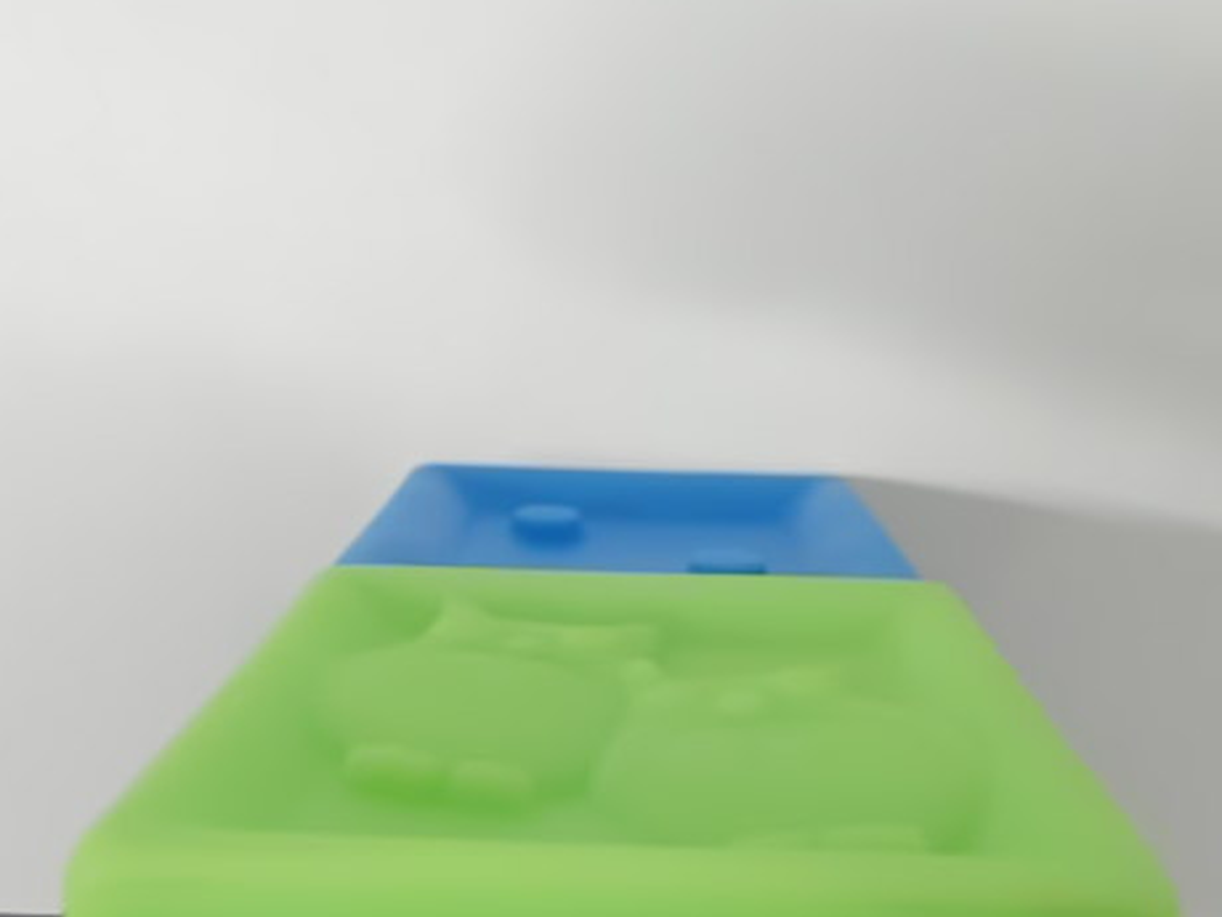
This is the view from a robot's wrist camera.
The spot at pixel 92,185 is 0.000 m above the table.
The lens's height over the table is 0.160 m.
